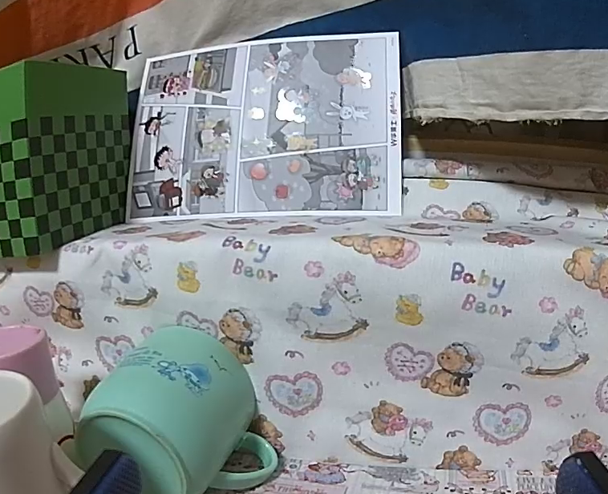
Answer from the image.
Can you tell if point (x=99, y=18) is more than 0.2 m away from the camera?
yes

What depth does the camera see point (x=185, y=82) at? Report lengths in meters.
0.412 m

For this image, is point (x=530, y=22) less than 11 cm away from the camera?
no

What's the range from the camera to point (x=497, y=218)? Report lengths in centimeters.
34.4 cm

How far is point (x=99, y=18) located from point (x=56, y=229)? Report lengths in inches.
8.8 in

